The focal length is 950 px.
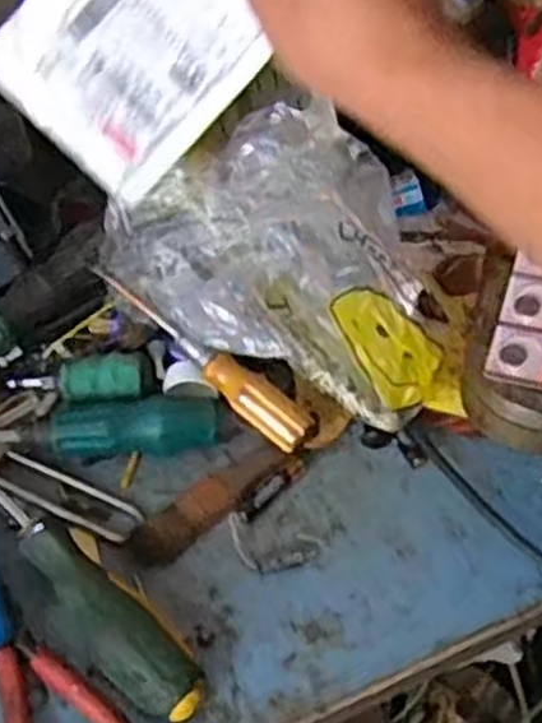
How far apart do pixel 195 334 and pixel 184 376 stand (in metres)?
0.037

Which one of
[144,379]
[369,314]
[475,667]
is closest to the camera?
[369,314]

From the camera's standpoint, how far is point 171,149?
1.584 ft

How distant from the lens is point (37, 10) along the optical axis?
0.467m

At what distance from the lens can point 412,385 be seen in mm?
461

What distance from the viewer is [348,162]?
49.1 cm

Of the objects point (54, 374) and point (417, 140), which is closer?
point (417, 140)

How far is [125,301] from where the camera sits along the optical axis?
49.7 centimetres

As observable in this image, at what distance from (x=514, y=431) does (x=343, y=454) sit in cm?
9.0

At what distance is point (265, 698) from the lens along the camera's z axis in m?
0.417

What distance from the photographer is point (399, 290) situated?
0.440 meters

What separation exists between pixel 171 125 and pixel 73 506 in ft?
0.648

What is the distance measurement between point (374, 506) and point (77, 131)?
0.243m

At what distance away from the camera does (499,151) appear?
1.148 ft

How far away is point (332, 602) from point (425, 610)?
0.043 meters

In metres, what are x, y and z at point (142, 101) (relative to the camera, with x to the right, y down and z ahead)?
(-0.066, -0.132, 0.480)

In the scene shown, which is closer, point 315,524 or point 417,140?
point 417,140

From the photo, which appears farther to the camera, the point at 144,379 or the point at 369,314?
the point at 144,379

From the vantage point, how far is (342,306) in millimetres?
459

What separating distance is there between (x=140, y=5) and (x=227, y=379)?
191 mm

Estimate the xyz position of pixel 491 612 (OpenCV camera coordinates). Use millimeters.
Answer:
(101, 116, 446)

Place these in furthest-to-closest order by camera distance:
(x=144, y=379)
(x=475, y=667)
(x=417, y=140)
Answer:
1. (x=475, y=667)
2. (x=144, y=379)
3. (x=417, y=140)

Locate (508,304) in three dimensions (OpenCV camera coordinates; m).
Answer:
(0.116, -0.028, 0.473)
